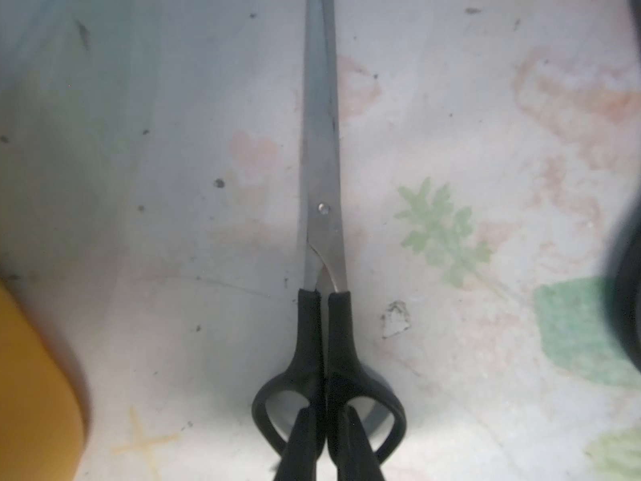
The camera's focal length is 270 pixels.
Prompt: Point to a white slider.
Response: not in frame

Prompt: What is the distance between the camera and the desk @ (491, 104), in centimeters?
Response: 7.7

